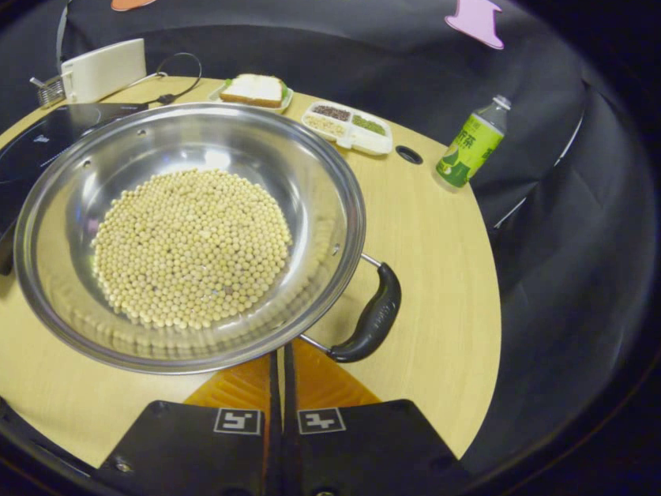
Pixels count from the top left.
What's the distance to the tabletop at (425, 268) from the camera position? Maybe 10.8 in.
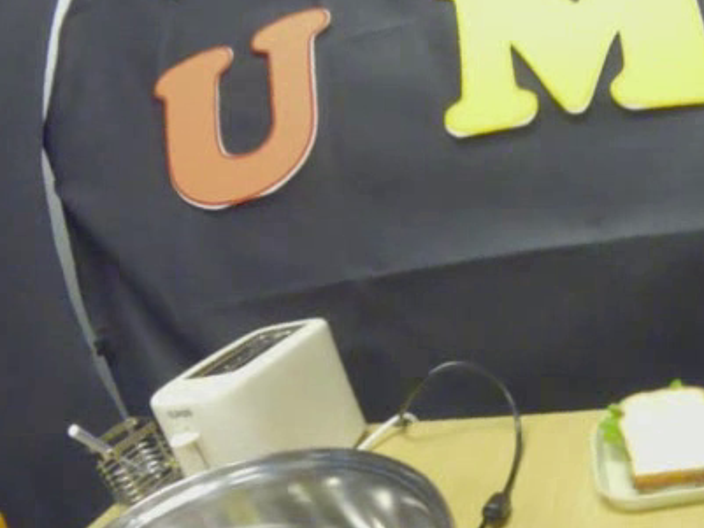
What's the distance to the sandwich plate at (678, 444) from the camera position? Maybe 14.9 in.
